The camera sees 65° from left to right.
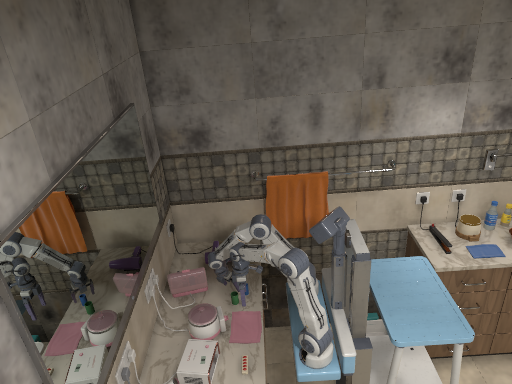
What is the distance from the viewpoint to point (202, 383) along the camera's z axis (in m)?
1.68

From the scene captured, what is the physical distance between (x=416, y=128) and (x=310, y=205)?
0.77 m

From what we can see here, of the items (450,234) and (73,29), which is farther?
(450,234)

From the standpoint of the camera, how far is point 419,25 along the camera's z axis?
2.09m

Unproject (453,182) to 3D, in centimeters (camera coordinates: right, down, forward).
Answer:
(124.6, -6.0, 252.2)

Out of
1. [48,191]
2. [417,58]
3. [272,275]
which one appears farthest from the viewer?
[272,275]

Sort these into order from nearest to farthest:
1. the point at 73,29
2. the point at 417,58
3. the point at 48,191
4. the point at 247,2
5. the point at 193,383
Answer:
the point at 48,191
the point at 73,29
the point at 193,383
the point at 247,2
the point at 417,58

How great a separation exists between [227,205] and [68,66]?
4.681ft

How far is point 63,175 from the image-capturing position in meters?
1.19

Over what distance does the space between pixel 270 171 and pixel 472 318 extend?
1542mm

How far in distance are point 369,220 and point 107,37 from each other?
1879 millimetres

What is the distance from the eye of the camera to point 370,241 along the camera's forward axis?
272.3cm

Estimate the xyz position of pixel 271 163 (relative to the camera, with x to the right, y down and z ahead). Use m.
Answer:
(0.095, -0.174, 2.444)

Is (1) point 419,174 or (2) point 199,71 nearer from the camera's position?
(2) point 199,71

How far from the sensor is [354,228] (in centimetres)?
160.0

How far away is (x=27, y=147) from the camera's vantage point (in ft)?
3.45

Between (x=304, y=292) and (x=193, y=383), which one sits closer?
(x=304, y=292)

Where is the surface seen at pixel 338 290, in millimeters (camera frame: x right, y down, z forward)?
(342, 408, 1655)

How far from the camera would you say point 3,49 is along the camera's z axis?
0.98 meters

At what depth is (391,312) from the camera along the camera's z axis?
1619 millimetres

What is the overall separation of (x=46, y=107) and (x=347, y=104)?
5.292 ft

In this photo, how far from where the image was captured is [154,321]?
2.05 meters

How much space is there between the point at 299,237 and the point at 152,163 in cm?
102.7
